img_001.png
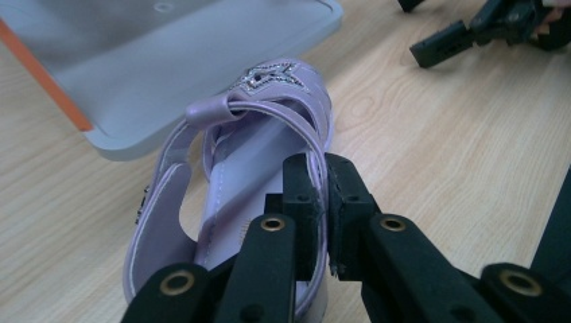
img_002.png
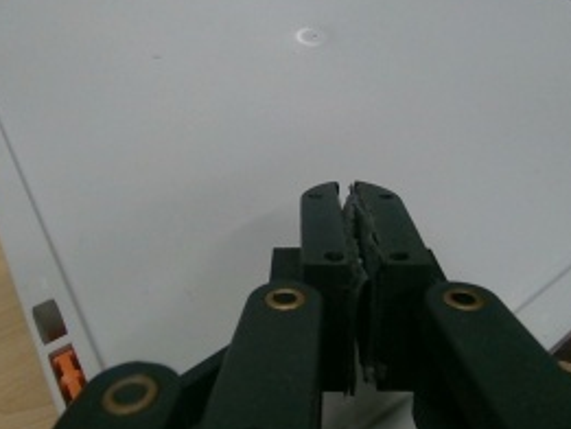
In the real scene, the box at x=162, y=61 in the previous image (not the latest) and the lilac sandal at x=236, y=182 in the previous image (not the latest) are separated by 5.5 inches, point to point.
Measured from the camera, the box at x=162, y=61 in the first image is 8.9 inches away.
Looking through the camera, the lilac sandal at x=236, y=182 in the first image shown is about 5.6 inches away.
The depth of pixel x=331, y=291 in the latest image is 2.9 inches.
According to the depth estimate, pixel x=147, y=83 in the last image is 6.1 inches from the camera.
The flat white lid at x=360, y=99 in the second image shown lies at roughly 6.0 inches from the camera.
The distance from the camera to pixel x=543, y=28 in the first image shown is 9.6 inches.
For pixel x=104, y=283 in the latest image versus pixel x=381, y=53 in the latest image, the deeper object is pixel x=381, y=53 in the latest image.
